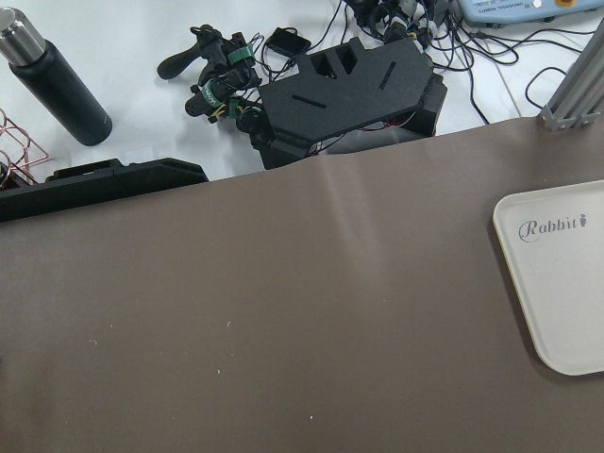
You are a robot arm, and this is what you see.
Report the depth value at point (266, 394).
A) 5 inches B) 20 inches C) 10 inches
B

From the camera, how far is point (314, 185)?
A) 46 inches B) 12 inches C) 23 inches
C

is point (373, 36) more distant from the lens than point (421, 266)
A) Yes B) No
A

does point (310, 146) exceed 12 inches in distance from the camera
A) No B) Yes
B

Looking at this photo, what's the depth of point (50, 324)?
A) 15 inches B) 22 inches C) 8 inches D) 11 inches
B

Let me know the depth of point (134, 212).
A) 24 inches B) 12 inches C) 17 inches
A

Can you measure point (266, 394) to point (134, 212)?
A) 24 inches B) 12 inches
B

